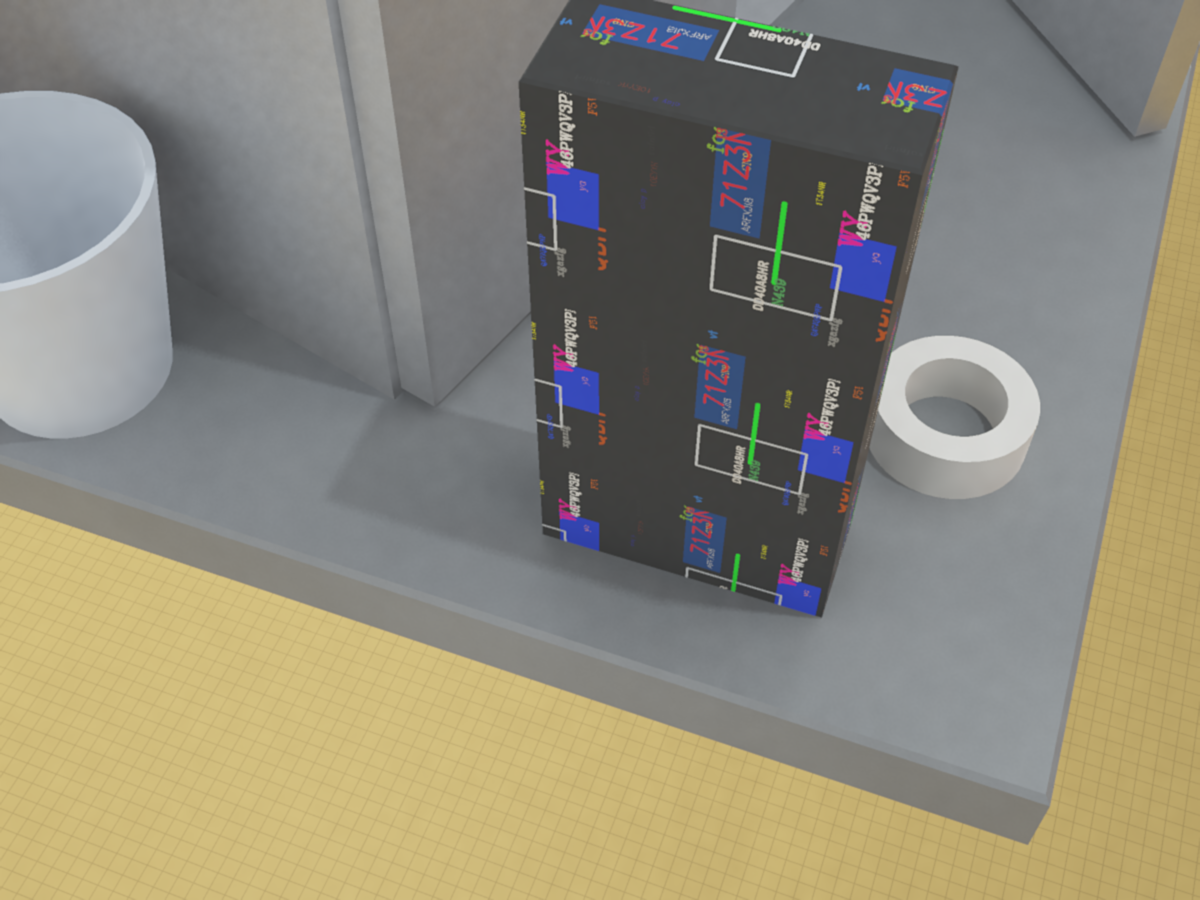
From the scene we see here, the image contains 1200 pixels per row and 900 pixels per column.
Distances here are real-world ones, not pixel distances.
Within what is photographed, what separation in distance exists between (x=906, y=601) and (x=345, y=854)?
97.3cm

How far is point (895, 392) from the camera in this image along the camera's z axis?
459 mm

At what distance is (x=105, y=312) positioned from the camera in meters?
0.430

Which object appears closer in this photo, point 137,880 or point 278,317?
point 278,317

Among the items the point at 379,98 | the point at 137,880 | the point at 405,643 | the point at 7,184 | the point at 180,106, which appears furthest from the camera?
the point at 405,643

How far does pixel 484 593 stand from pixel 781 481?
0.101 m

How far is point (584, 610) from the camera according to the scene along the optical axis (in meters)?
0.432

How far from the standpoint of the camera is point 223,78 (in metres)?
0.413

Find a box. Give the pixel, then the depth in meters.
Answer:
(717,282), 0.339 meters

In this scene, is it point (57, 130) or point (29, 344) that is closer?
point (29, 344)

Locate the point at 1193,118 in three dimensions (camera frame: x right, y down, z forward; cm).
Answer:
(77.2, -43.1, 191.4)

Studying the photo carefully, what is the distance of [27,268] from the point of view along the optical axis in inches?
19.25

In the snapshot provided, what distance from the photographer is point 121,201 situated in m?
0.470

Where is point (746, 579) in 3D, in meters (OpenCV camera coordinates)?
(0.043, 0.038, 0.428)

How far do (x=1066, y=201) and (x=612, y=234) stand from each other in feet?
0.870

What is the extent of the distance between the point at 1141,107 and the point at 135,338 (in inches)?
14.57

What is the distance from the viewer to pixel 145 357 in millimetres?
463

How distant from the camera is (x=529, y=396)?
1.583 ft
